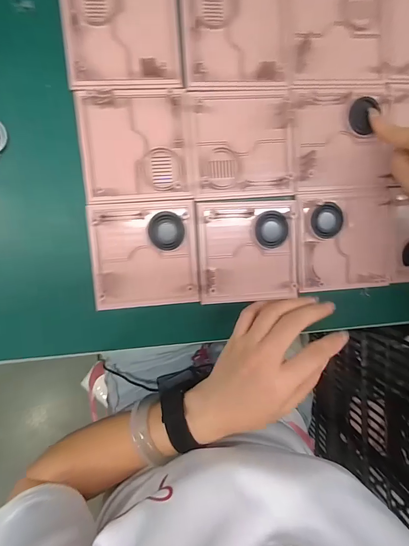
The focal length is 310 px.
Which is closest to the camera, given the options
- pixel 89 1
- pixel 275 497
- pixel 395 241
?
pixel 275 497

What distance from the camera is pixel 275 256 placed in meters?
0.339

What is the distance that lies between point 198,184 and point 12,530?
0.321 meters

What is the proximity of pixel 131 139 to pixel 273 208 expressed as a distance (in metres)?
0.164

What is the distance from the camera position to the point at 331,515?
222 millimetres

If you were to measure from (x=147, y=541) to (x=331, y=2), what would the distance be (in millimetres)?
491

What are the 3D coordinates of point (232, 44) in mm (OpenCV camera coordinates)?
(29, -233, 315)

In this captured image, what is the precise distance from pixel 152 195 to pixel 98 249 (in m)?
0.078

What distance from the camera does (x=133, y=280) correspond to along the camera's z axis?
0.328 meters

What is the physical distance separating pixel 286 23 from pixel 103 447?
0.483 m

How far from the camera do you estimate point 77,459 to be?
0.315 metres

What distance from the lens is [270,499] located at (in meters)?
0.221

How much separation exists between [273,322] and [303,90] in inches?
9.36

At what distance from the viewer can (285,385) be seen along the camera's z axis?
0.246 metres

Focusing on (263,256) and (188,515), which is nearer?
(188,515)

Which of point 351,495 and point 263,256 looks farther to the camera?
point 263,256

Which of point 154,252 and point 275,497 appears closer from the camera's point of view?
point 275,497

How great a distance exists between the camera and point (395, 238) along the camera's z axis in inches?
13.83

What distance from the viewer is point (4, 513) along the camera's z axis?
236 millimetres

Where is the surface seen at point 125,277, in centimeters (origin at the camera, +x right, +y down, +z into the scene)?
(-8.3, 0.5, 32.5)

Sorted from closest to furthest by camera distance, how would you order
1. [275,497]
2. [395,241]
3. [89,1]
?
[275,497]
[89,1]
[395,241]

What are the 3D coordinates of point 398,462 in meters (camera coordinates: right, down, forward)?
(0.323, 0.315, 0.515)

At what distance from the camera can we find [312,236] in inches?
13.38
